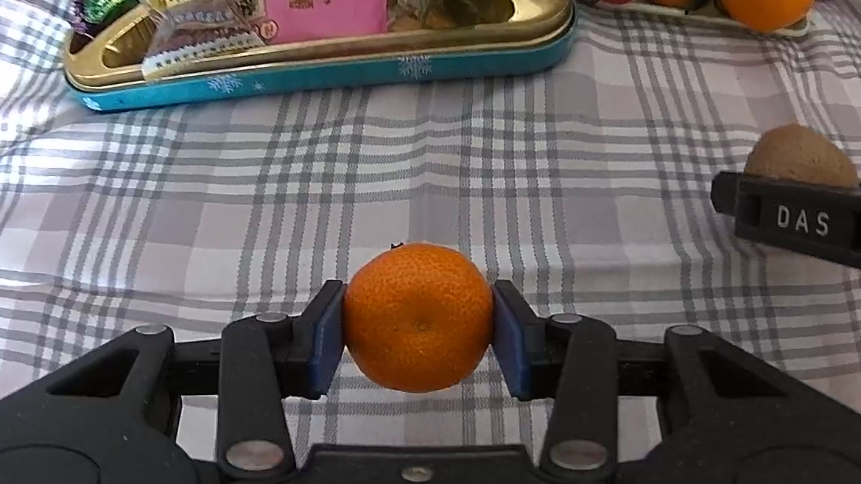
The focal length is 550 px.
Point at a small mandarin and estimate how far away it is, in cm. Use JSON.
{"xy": [418, 324], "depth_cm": 12.9}
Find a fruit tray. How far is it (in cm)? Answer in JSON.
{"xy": [658, 7], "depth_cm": 30.5}
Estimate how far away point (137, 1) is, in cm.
28.5
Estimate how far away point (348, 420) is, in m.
0.192
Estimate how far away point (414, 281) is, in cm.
13.3
